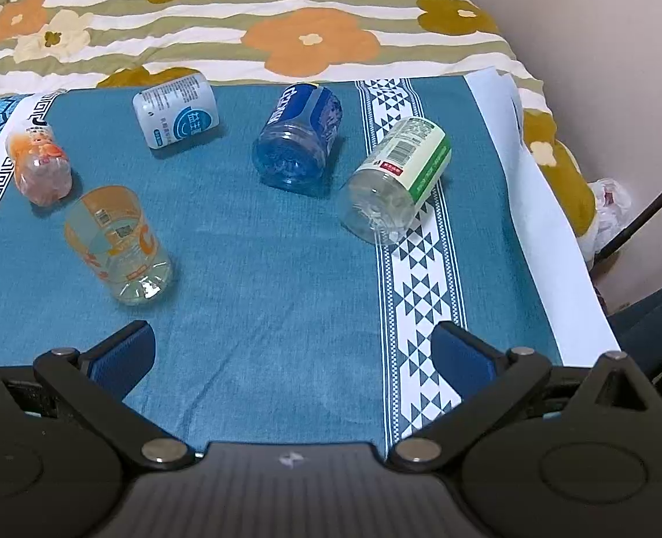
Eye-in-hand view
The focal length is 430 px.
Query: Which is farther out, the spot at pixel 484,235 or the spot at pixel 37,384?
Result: The spot at pixel 484,235
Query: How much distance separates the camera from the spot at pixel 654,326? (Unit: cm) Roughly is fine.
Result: ~34 cm
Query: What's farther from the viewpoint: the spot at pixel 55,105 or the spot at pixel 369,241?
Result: The spot at pixel 55,105
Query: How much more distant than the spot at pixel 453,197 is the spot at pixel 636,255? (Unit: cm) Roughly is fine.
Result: ~34 cm
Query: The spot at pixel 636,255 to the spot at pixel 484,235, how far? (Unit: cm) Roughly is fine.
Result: ~61 cm
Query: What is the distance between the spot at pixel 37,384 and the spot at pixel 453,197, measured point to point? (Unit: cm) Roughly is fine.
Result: ~38 cm
